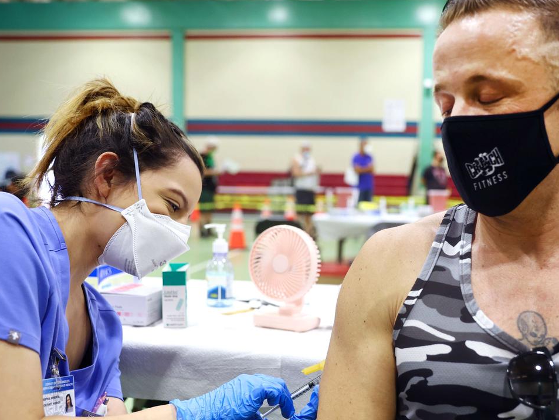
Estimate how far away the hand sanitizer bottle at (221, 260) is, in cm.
262.9
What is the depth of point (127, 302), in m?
2.254
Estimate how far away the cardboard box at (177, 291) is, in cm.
223.0
